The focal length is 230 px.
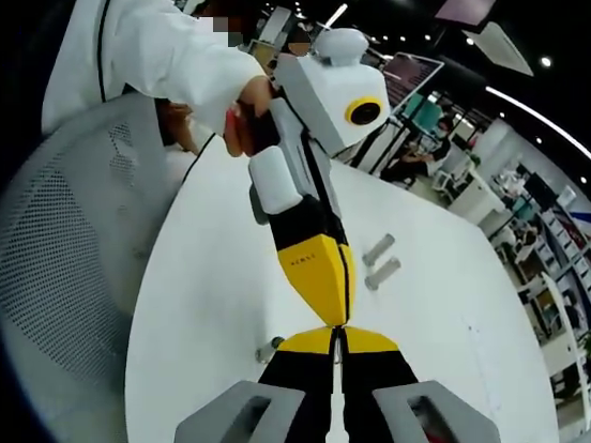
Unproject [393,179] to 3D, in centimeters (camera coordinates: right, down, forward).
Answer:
(103.7, -46.2, 225.5)

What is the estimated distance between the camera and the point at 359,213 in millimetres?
472

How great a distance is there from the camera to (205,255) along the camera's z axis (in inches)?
10.66

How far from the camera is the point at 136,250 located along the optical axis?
0.243 m

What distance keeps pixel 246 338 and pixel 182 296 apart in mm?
84

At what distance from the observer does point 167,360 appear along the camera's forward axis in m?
0.168

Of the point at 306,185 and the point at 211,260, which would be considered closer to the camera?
the point at 306,185

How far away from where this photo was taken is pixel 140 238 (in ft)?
0.826

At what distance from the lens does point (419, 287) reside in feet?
1.242

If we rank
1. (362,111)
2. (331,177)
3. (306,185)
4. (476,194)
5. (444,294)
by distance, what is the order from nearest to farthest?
(306,185), (362,111), (444,294), (331,177), (476,194)

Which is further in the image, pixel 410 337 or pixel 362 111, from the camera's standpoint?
pixel 410 337

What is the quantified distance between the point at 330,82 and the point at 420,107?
179.9 cm

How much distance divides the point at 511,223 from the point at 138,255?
485.9cm

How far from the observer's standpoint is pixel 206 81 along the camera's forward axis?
0.160m

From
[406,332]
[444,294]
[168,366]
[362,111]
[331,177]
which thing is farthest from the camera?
[331,177]

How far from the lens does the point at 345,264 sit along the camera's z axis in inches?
5.08

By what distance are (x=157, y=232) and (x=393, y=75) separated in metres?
0.826

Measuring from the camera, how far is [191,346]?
18.9 cm

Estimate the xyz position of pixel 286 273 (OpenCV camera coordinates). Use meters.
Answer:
(-0.005, 0.025, 0.110)

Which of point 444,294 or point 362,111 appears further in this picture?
point 444,294

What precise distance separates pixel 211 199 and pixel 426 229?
0.544 m

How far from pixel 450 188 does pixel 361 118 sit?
366.8 centimetres

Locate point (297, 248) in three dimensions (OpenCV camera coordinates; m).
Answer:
(0.001, 0.013, 0.108)
